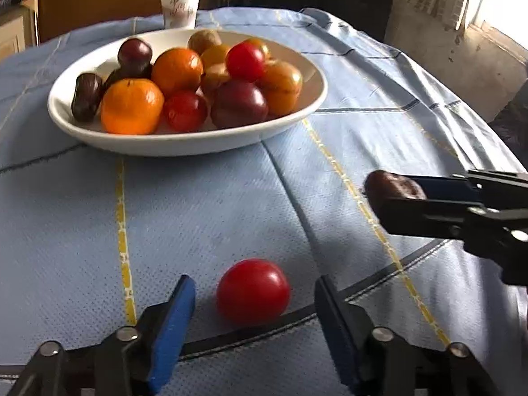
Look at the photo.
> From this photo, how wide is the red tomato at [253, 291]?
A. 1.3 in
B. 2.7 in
A.
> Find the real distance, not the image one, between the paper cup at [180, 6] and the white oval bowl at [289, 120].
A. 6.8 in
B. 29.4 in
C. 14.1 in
C.
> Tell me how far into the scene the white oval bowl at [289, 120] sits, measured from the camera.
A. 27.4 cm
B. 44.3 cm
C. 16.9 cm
C.
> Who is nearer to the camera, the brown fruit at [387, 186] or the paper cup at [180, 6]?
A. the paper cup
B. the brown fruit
B.
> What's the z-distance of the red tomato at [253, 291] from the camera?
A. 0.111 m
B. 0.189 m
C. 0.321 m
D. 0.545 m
A.
